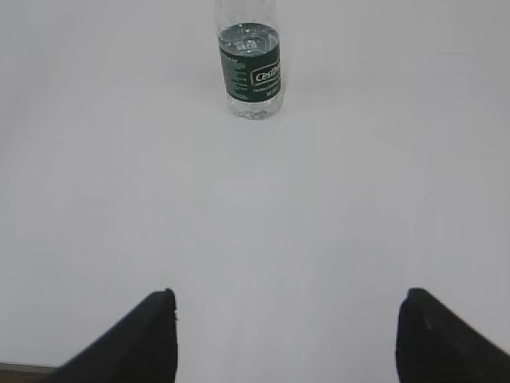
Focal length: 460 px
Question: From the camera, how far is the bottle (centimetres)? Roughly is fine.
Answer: 45 cm.

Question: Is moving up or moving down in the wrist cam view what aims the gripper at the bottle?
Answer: Up.

